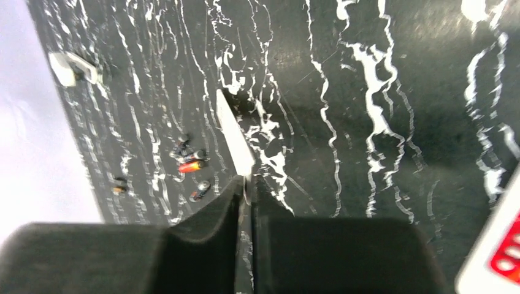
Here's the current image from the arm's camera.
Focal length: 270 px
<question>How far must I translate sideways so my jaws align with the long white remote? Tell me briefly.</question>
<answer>14 centimetres to the right.</answer>
